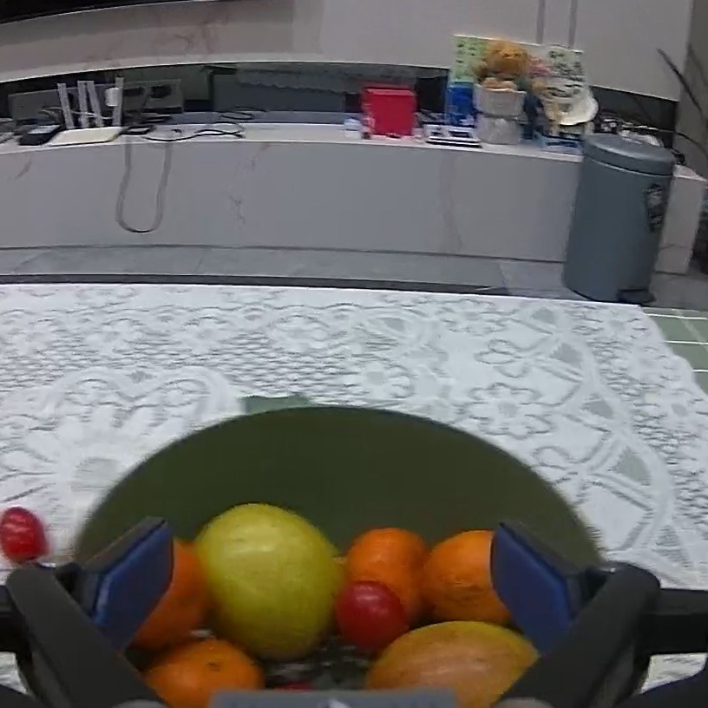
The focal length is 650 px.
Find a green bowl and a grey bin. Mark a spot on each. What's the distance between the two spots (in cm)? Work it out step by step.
Green bowl: pixel (344, 422), depth ≈ 29.8 cm
Grey bin: pixel (622, 217), depth ≈ 145.0 cm
Difference across the image ≈ 81.1 cm
Depth difference = 145.0 − 29.8 = 115.2 cm
Total distance = √(difference across the image² + depth difference²) = √(81.1² + 115.2²) = 140.9 cm
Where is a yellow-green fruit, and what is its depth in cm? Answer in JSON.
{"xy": [271, 586], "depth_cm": 24.6}
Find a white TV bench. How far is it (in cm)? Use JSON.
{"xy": [214, 191], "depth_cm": 169.7}
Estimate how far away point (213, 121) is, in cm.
181.3
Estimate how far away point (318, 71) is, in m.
1.800
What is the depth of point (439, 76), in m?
1.780
